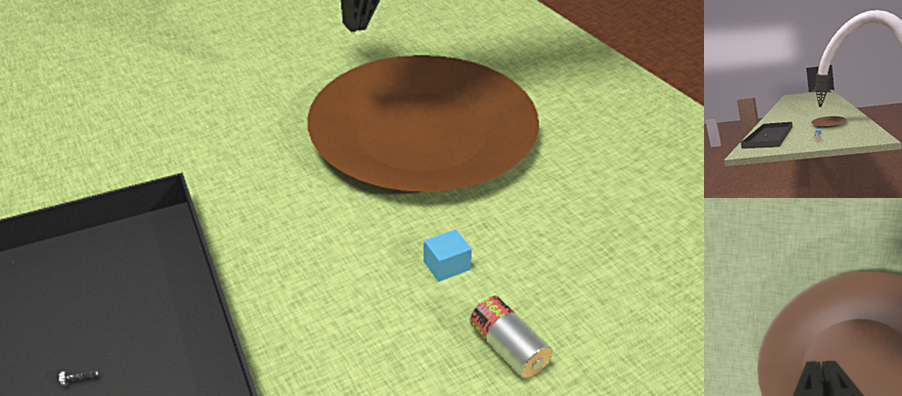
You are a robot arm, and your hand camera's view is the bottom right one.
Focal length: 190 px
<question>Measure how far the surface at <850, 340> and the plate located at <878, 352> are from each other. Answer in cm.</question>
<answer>2.9 centimeters</answer>
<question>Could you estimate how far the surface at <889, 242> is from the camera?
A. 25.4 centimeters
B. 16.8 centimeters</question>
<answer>B.</answer>
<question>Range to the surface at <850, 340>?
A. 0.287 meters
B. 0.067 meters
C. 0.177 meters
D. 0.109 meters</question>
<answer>C.</answer>
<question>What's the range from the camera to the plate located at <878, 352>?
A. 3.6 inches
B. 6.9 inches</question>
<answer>B.</answer>
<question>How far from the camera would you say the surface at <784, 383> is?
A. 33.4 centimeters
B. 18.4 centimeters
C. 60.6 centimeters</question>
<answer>B.</answer>
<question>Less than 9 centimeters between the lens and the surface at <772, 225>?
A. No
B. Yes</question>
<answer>A.</answer>
